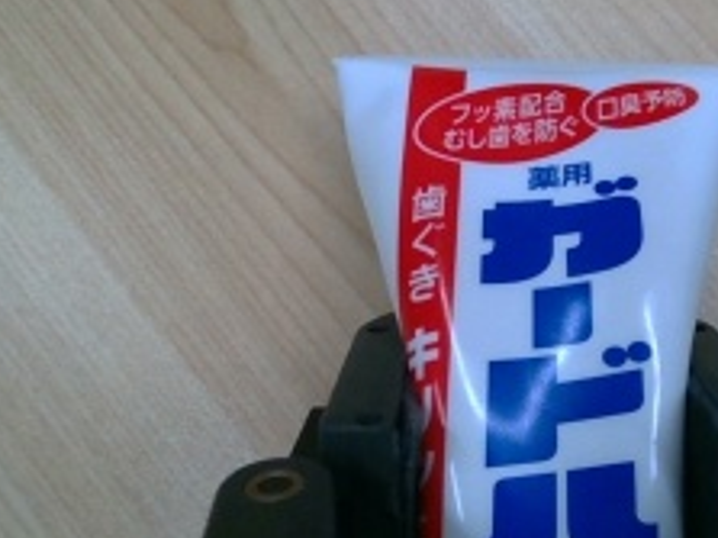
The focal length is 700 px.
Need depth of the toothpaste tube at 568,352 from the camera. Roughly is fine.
7 cm
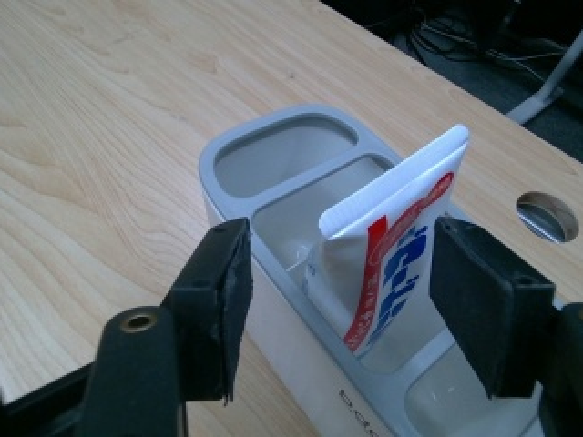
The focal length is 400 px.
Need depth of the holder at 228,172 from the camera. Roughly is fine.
16 cm
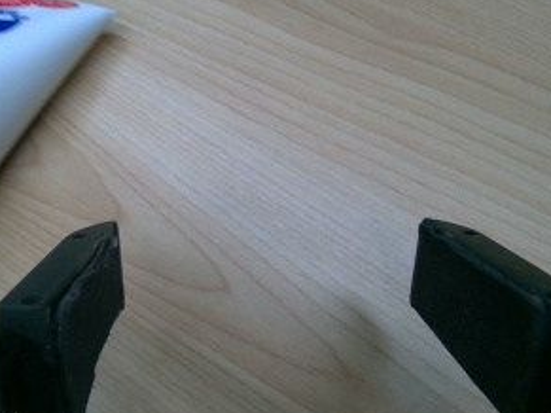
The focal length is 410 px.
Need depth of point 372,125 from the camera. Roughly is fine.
15 cm
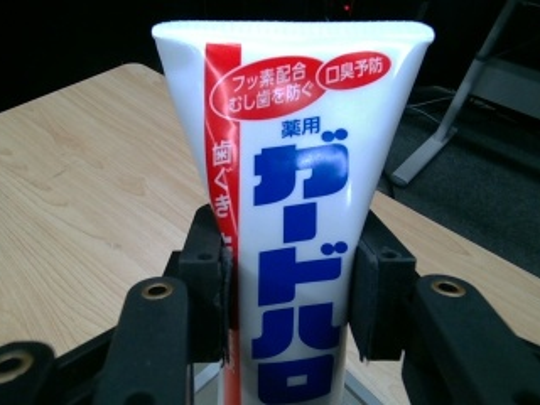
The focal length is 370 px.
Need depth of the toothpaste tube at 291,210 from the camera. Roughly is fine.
8 cm
